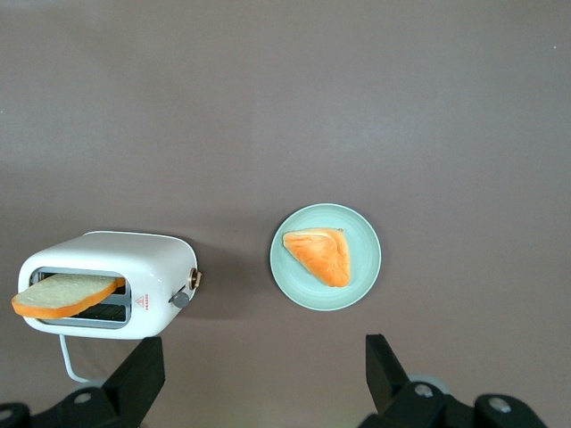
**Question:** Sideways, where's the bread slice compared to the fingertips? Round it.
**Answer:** 0.28 m left.

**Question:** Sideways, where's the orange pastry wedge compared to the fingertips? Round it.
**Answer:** 0.06 m right.

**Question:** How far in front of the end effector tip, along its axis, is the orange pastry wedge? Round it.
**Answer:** 0.44 m.

